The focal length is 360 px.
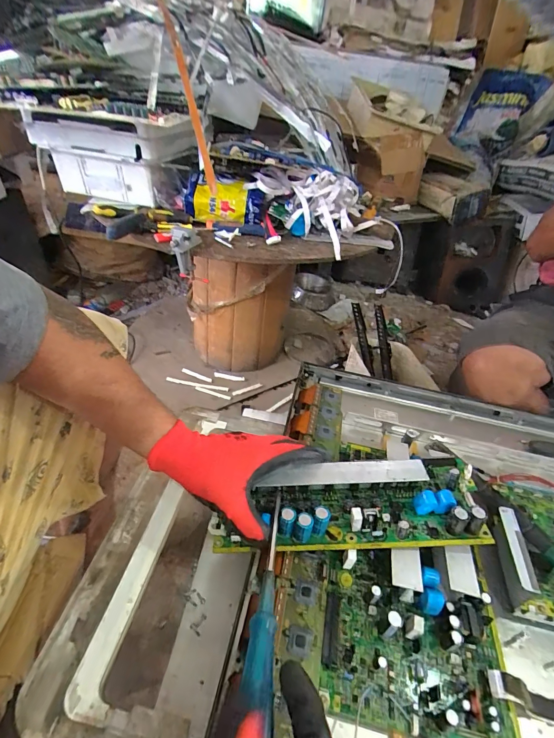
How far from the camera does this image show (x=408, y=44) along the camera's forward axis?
166.6 centimetres

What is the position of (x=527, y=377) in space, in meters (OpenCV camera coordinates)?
(0.413, 0.015, 0.587)

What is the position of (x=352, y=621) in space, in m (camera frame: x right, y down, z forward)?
(0.076, 0.252, 0.355)

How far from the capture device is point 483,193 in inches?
59.66

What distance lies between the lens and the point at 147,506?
17.96 inches

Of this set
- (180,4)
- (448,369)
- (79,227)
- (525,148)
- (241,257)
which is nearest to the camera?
(241,257)

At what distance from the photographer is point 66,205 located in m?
1.17

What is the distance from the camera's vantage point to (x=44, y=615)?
1.350ft

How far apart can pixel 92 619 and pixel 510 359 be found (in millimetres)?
675

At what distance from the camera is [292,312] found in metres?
1.41

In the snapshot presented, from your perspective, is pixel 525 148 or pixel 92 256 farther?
pixel 525 148

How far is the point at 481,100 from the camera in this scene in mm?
2039

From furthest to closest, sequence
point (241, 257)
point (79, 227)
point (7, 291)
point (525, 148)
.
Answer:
point (525, 148), point (79, 227), point (241, 257), point (7, 291)

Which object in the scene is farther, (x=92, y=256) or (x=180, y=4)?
(x=92, y=256)

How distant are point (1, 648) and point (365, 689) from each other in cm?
39.5

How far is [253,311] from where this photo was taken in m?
0.97

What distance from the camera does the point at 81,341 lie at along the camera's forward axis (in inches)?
13.95

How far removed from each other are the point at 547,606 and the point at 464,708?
15.1cm

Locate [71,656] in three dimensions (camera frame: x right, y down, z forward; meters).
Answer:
(-0.199, 0.278, 0.344)

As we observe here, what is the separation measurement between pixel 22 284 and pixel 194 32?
0.70 m

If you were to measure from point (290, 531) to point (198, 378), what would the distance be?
734 millimetres

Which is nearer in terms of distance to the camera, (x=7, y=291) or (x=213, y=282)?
(x=7, y=291)

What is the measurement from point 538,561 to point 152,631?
1.966 feet
